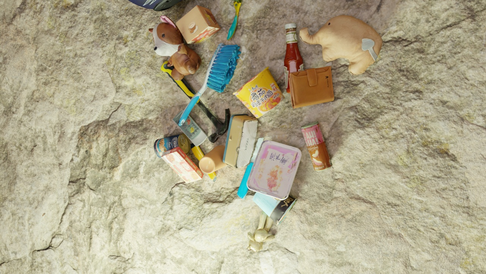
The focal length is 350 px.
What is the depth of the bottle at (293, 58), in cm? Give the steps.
Edge pixels: (289, 23), (289, 93)
True span ≈ 21.0 cm
Span in the image = 93 − 23 = 70 px
Distance from the camera = focal length × true span / span in the image = 350 × 21.0 / 70 = 105.0 cm
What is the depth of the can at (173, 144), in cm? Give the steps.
Edge pixels: (153, 148), (190, 142)
True span ≈ 13.3 cm
Span in the image = √((190 − 153)² + (148 − 142)²) = 37 px
Distance from the camera = focal length × true span / span in the image = 350 × 13.3 / 37 = 125.8 cm
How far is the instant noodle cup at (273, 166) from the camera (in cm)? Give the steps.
Edge pixels: (282, 143), (266, 194)
True span ≈ 17.0 cm
Span in the image = √((282 − 266)² + (194 − 143)²) = 53 px
Distance from the camera = focal length × true span / span in the image = 350 × 17.0 / 53 = 112.3 cm
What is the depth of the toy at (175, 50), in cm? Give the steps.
Edge pixels: (156, 25), (193, 74)
True span ≈ 19.8 cm
Span in the image = √((193 − 156)² + (74 − 25)²) = 61 px
Distance from the camera = focal length × true span / span in the image = 350 × 19.8 / 61 = 113.6 cm
